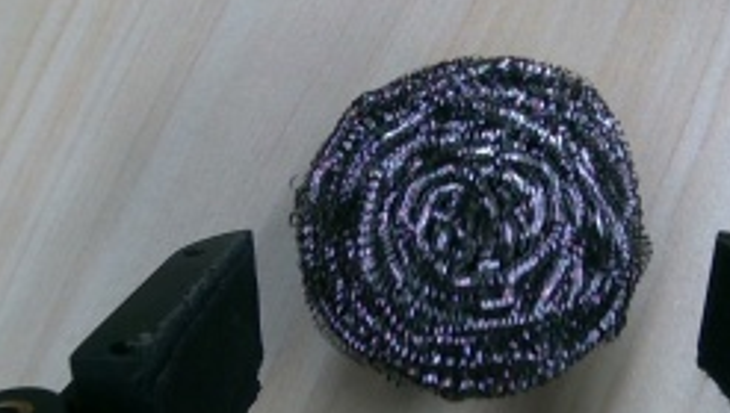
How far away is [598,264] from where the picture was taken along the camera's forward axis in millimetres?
95

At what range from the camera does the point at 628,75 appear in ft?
0.451

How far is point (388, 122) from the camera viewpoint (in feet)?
0.336

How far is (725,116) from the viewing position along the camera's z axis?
134 mm

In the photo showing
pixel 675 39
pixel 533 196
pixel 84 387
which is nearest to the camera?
pixel 84 387

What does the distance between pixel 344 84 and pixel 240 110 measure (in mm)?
23

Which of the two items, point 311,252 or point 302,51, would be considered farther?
point 302,51

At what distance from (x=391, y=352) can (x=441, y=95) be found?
0.041 m

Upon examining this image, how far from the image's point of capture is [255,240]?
0.461 ft

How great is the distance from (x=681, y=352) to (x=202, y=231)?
10.5 centimetres

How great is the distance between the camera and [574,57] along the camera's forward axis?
0.139 metres

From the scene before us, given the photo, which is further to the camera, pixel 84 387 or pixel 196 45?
pixel 196 45

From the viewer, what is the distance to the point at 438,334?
97mm

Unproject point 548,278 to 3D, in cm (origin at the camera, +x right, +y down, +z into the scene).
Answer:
(2.8, 1.1, 9.4)

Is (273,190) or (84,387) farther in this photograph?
(273,190)

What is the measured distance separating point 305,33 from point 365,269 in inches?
2.70

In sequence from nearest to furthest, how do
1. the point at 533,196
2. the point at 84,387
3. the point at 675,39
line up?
the point at 84,387
the point at 533,196
the point at 675,39

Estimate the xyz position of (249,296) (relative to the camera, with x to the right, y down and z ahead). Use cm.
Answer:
(-1.7, 1.3, 9.6)

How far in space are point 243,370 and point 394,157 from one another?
39mm

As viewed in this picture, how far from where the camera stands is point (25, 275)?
0.475 feet

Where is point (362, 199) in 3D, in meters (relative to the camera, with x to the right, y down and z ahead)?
(0.000, -0.001, 0.101)

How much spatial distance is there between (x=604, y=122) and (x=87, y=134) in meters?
0.110

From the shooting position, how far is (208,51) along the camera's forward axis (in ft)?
0.487
